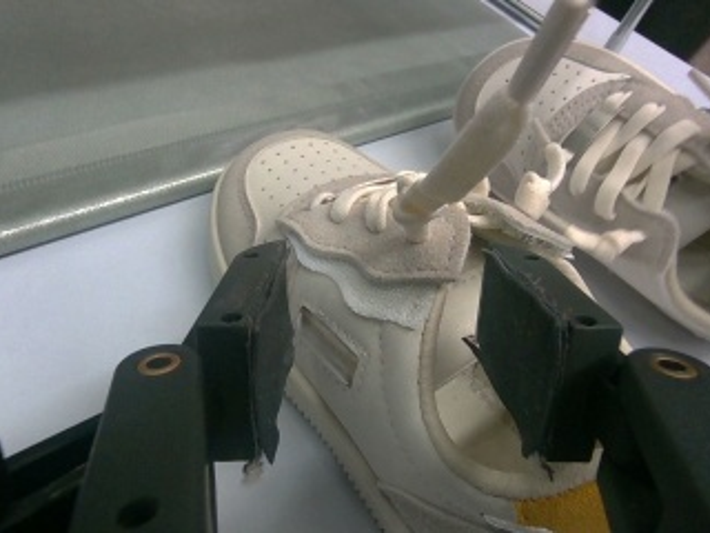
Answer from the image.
Prompt: Find which of the spot at x=278, y=29 and the spot at x=662, y=56 lies farther from the camera.
Response: the spot at x=662, y=56

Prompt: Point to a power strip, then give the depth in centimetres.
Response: not in the image

Prompt: closer one? the spot at x=34, y=387 / the spot at x=318, y=163
Response: the spot at x=34, y=387

Prompt: Locate a shoe with one point.
Response: x=393, y=334

